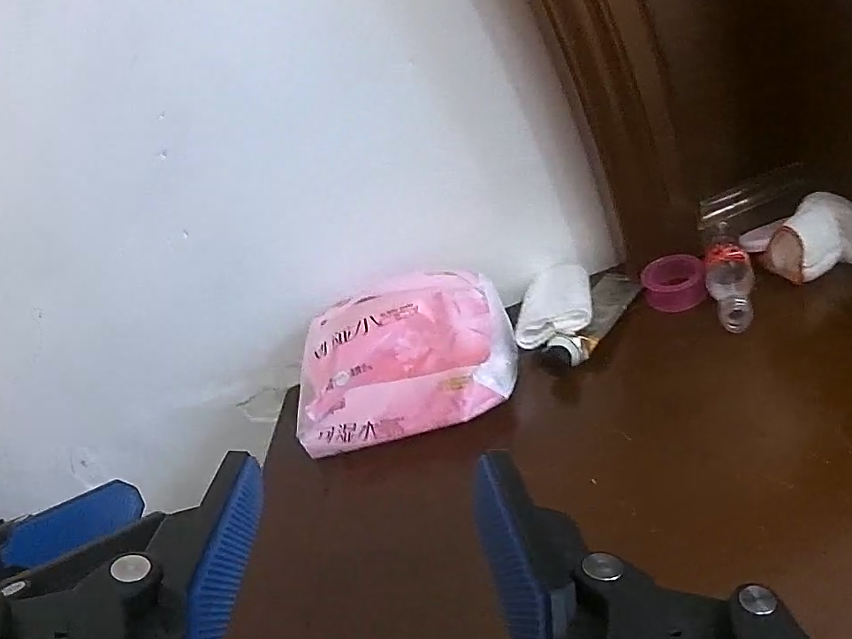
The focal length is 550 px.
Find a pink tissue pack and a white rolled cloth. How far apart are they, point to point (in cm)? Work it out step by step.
Pink tissue pack: pixel (413, 360), depth ≈ 31.6 cm
White rolled cloth: pixel (555, 304), depth ≈ 33.1 cm
Gap in the image plane ≈ 9.8 cm
Depth gap = 33.1 - 31.6 = 1.5 cm
Distance = sqrt(gap in the image plane^2 + depth gap^2) = sqrt(9.8^2 + 1.5^2) = 9.9 cm
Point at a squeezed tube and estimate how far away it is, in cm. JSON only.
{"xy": [597, 316], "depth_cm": 32.5}
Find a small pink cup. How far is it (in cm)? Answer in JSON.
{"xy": [671, 282], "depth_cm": 31.9}
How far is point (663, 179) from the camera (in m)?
0.305
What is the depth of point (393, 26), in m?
0.307
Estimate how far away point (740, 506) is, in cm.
18.2
